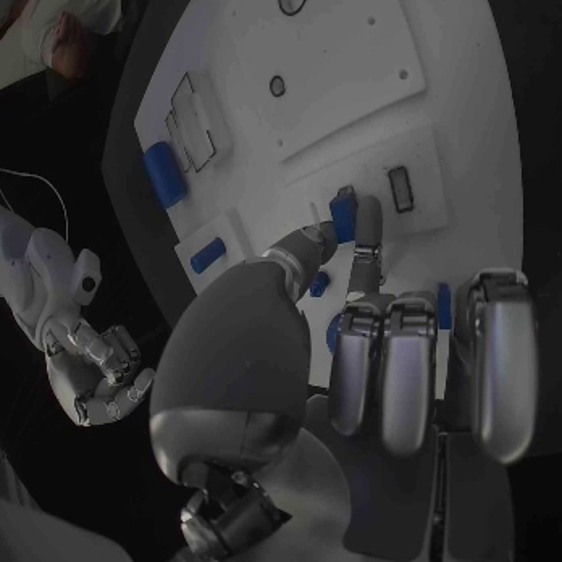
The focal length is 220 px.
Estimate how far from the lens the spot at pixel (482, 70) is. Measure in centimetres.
6 cm
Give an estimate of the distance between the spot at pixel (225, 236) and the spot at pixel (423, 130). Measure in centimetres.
19 cm
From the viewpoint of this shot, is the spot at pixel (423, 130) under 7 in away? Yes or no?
yes
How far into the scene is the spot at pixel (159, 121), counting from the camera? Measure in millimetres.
228 mm
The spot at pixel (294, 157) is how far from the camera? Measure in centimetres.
15 cm
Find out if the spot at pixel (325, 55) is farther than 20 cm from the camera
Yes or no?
no
